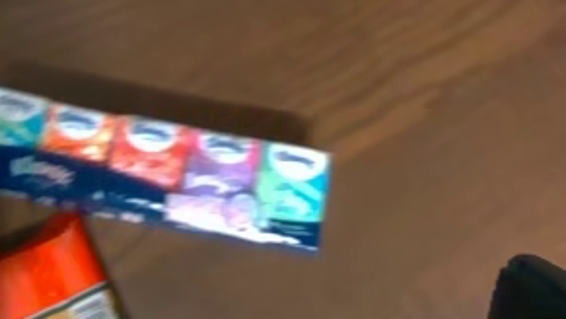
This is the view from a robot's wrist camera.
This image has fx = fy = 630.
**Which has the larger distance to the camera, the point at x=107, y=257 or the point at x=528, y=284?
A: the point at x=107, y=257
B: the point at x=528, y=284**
A

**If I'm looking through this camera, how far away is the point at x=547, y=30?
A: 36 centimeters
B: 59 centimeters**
B

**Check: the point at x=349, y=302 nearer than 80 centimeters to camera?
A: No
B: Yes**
B

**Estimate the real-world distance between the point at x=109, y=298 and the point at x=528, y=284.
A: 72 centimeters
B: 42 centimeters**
B

